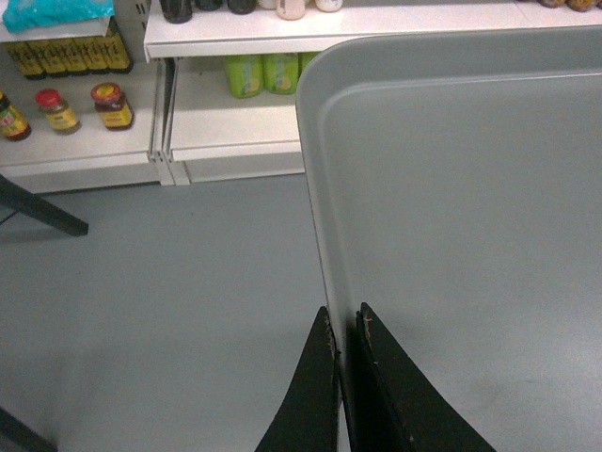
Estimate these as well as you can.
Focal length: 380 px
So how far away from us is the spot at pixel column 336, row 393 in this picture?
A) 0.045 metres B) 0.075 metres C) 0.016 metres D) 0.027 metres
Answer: B
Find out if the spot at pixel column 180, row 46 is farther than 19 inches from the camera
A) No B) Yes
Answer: B
